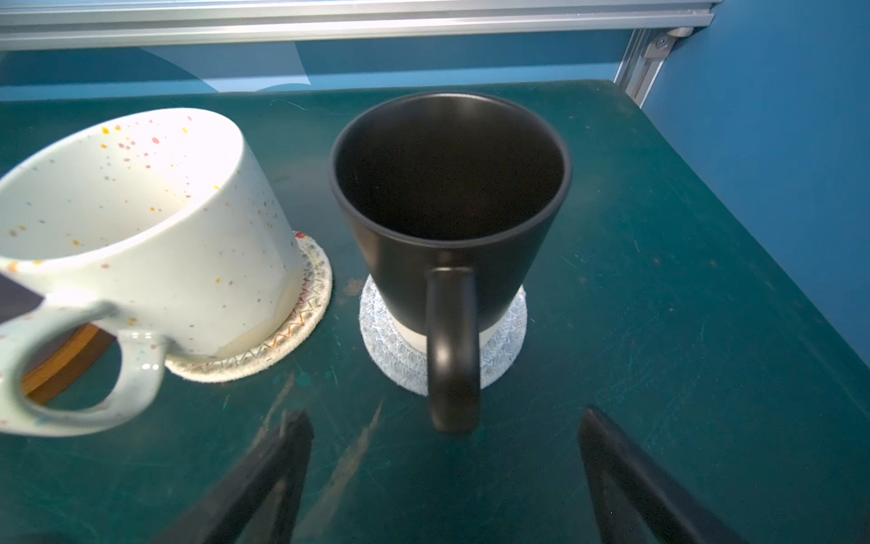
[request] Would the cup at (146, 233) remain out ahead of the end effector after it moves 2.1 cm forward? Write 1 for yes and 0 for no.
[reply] 1
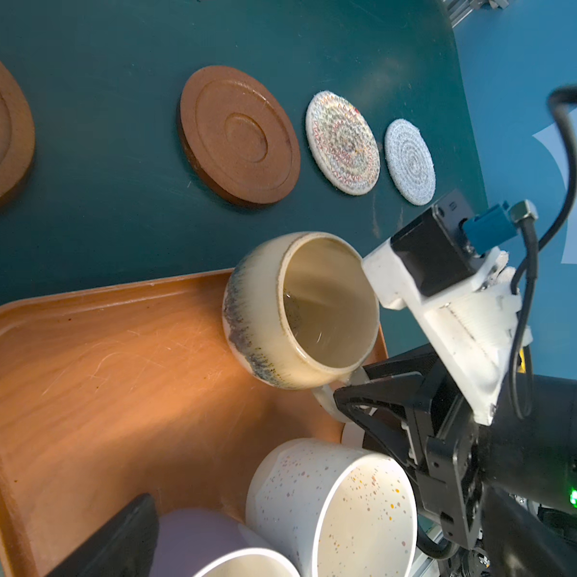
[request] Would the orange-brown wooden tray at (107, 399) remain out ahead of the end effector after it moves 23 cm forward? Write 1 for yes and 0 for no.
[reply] 0
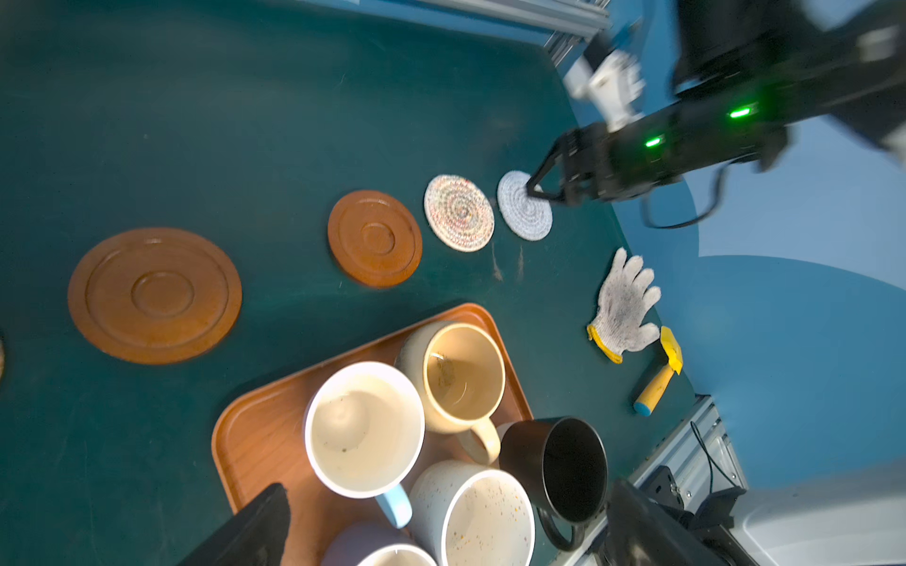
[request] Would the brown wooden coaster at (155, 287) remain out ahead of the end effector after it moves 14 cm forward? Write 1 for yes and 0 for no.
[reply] 1
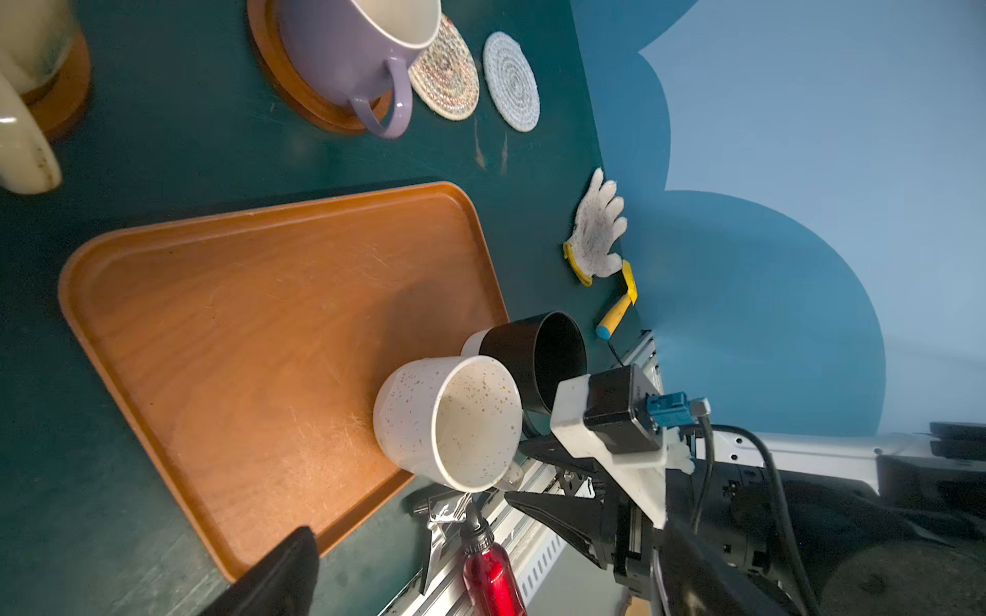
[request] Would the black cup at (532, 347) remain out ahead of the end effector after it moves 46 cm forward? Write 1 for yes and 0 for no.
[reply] 0
